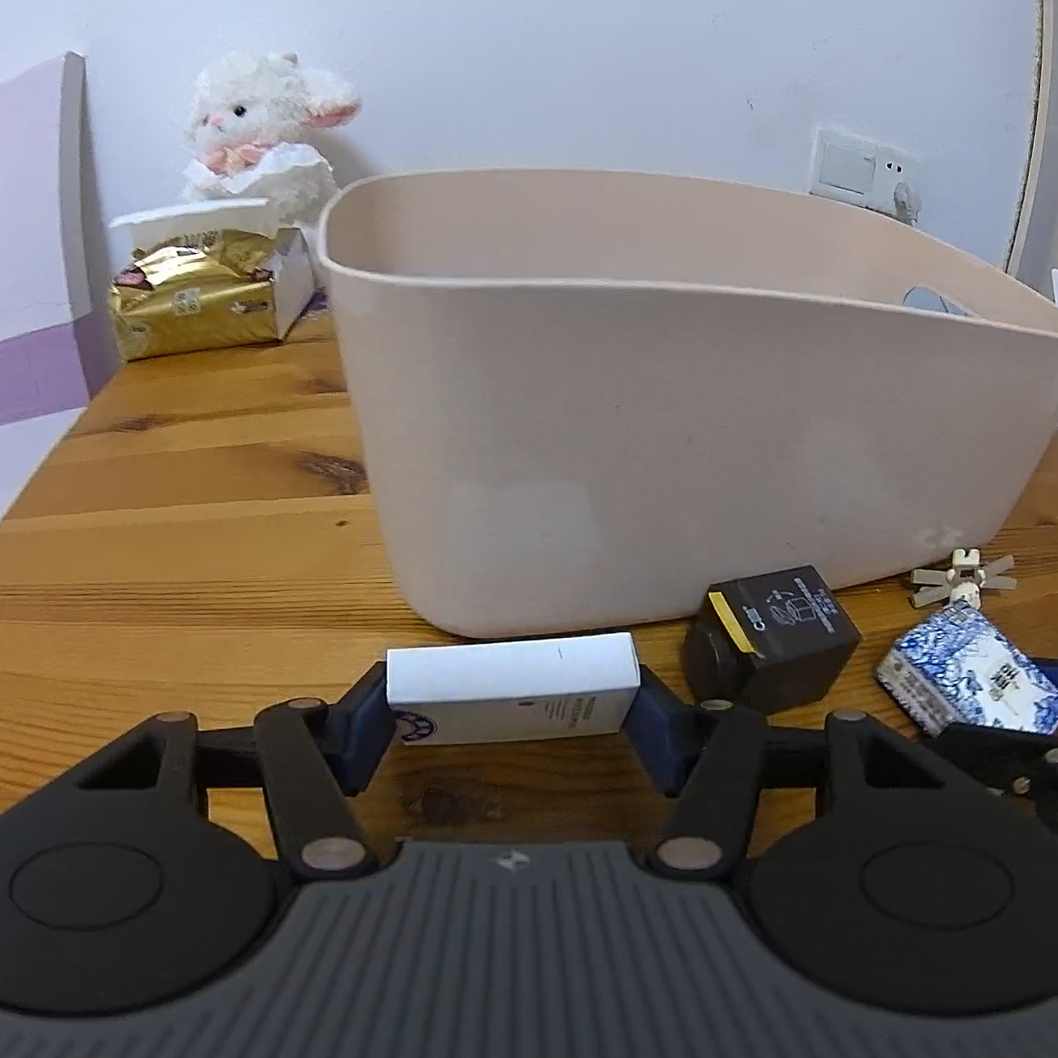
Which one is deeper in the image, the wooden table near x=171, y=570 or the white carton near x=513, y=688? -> The wooden table.
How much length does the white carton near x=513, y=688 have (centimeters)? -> 5.3 cm.
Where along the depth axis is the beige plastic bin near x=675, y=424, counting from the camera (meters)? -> 0.132 m.
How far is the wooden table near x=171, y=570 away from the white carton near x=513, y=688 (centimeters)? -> 16.7 cm.
